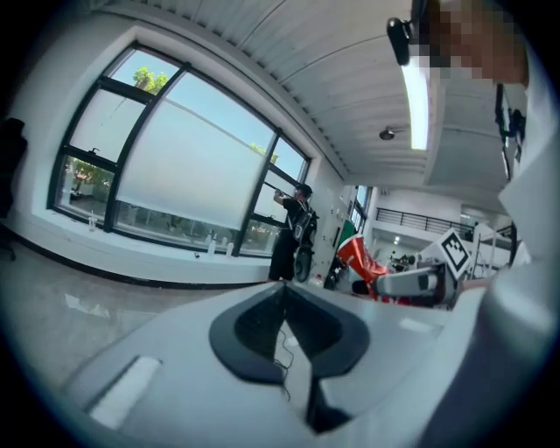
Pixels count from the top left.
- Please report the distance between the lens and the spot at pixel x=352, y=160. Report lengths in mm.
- 2472mm
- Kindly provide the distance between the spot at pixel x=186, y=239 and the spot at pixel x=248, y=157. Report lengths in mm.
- 1340mm
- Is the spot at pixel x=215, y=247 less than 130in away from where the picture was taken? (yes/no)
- yes
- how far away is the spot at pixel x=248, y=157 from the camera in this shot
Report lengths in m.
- 1.725m
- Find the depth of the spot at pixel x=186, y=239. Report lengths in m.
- 1.384m
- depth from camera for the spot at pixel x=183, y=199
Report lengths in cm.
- 129.2cm
